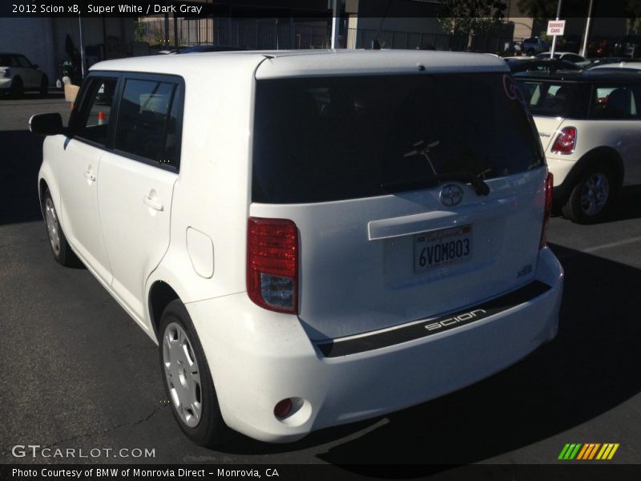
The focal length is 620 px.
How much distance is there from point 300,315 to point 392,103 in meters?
0.97

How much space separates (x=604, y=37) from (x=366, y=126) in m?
62.5

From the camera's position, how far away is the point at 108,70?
4062mm

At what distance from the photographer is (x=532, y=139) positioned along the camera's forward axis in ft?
10.6

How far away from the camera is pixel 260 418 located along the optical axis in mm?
2518

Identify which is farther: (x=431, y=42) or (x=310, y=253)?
(x=431, y=42)

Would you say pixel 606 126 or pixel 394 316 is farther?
pixel 606 126

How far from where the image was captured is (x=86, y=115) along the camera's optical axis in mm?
4355

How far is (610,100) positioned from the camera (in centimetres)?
732

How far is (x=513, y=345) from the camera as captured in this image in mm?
2994

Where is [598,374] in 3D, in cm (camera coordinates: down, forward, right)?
(82, 381, 170)

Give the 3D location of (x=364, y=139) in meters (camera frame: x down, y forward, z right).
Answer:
(-0.41, 2.56, 0.18)

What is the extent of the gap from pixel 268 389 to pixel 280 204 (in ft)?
2.37

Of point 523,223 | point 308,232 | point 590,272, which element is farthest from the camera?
point 590,272

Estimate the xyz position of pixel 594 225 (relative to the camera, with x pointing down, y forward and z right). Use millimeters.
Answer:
(-174, 7336, 3213)

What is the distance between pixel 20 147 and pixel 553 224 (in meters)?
9.84

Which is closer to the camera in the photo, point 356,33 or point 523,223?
point 523,223

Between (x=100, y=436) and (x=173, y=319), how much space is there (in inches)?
29.9

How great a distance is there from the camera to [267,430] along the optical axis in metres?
2.52

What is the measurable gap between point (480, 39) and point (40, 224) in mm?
44593

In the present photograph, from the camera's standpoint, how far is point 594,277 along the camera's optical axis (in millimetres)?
5492

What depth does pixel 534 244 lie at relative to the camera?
10.6 feet

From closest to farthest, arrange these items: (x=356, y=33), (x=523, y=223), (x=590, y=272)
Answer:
(x=523, y=223)
(x=590, y=272)
(x=356, y=33)
